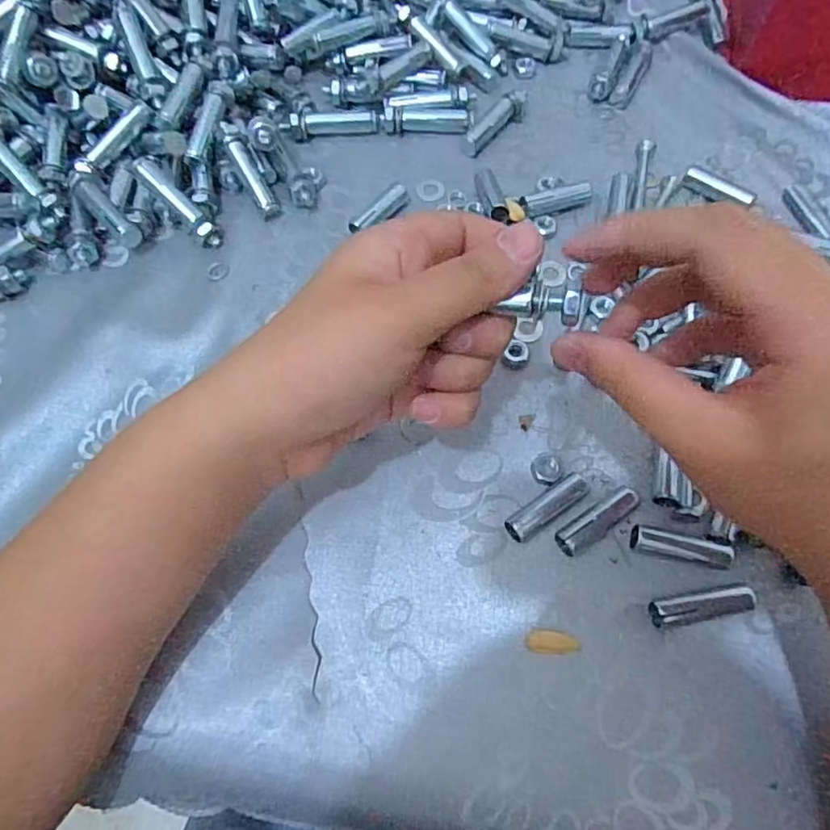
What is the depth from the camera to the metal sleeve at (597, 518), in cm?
25.3
